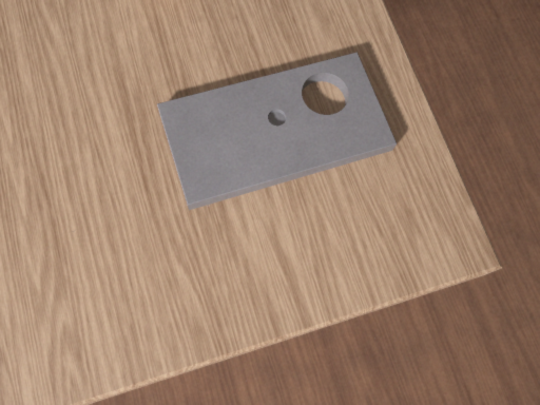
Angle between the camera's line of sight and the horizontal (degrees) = 72
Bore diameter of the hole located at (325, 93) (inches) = 1.2
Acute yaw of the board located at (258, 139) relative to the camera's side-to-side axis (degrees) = 19
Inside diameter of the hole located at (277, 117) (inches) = 0.5
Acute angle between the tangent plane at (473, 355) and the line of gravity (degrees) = 90
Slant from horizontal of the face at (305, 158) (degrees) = 0
